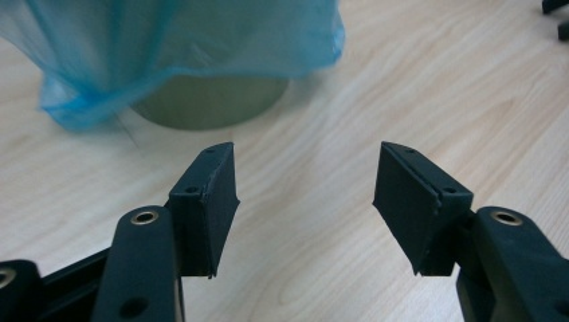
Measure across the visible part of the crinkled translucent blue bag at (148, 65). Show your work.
Physical size ~ 20.8 cm
Opposite edges: (38, 65), (330, 65)
Size in the image = 330 - 38 = 292 px
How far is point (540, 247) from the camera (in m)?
0.06
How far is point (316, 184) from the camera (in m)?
0.22
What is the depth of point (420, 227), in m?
0.08
